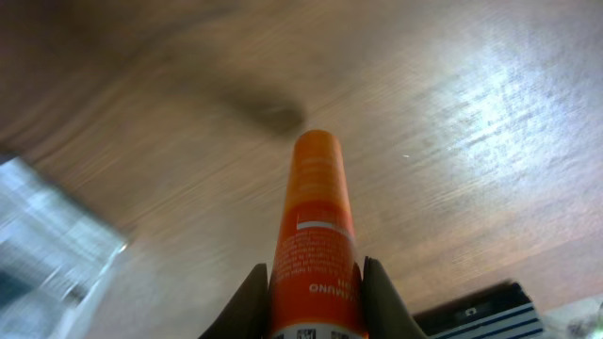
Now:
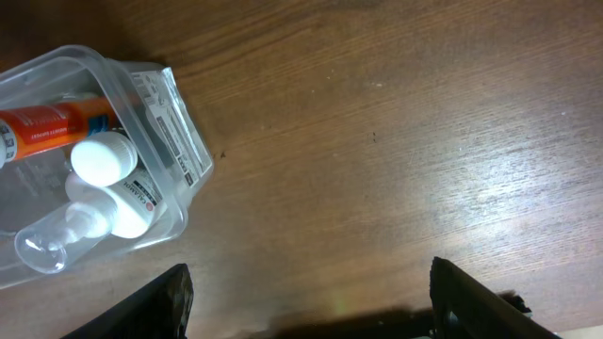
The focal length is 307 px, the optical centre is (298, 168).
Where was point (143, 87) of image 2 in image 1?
out of view
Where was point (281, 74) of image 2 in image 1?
[152, 127]
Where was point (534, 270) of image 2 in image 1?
[529, 255]
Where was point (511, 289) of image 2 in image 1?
[506, 278]
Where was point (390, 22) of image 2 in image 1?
[261, 24]
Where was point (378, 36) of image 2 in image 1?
[252, 47]
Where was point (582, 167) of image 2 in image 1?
[568, 138]
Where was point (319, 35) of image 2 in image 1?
[176, 67]
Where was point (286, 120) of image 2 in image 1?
[184, 175]
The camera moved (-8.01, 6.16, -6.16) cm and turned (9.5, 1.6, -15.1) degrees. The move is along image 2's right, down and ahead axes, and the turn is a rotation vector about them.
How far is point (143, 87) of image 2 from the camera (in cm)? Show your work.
Match in image 1: out of view, so can't triangulate
Estimated depth ≈ 21.3 cm
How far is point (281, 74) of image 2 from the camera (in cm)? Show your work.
Match in image 1: (152, 127)
Lens distortion: small
With the camera's turn undone = (152, 127) rotated by (-9.5, -1.6, 15.1) degrees = (153, 140)
Disparity in x = 153 - 281 = -128 px
Pixels from centre = 153 - 298 = -145 px
Depth = (focal length × move right - pixels from centre × move ahead) / disparity = (307 × (-8.01) - (-145) × (-6.16)) / (-128) = (-2459.07 - 893.2) / (-128) = -3352.27 / (-128) = 26.2 cm
